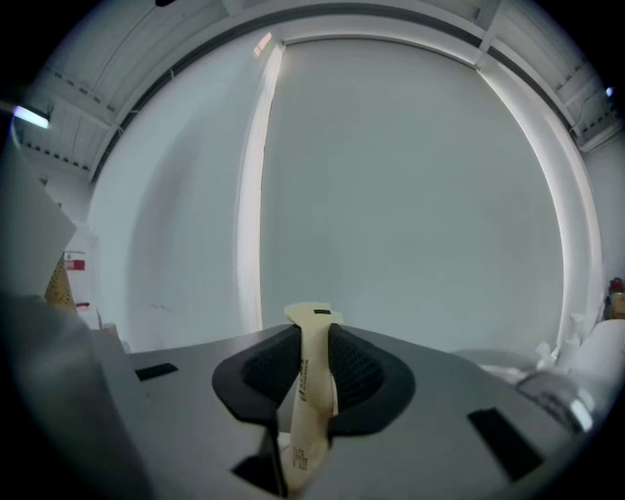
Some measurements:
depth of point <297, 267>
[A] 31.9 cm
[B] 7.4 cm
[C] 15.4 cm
[A]
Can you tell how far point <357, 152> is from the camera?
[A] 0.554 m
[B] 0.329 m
[B]
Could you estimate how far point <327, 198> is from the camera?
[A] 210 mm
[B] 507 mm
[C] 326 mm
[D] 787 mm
[C]
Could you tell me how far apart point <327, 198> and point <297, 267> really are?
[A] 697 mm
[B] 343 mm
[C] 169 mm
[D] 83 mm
[C]
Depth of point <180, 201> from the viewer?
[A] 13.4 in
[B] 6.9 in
[B]
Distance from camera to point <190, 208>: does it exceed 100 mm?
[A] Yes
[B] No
[A]
